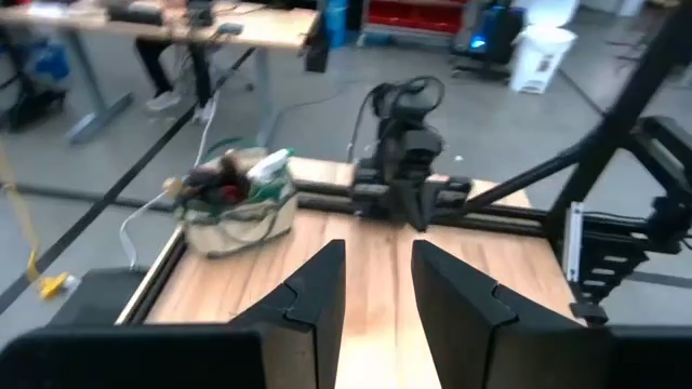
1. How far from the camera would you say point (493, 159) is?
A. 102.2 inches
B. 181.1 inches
A
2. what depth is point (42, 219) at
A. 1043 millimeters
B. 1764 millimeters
B
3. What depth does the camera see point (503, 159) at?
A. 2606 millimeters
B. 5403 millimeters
A
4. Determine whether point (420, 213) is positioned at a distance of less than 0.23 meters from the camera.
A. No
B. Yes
A
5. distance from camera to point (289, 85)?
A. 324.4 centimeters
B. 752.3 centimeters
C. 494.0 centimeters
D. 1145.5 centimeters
A
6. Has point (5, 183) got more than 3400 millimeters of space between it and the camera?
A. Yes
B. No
B
